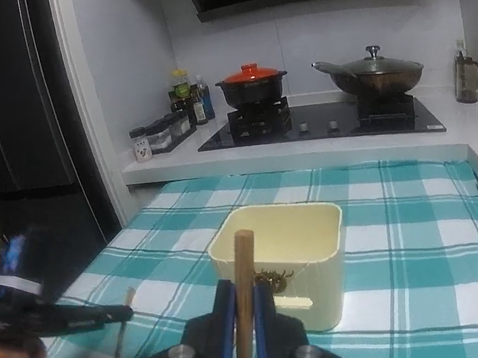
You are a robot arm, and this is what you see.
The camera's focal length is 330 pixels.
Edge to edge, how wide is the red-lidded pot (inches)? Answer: 7.9 in
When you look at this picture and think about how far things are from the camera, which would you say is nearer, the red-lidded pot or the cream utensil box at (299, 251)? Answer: the cream utensil box
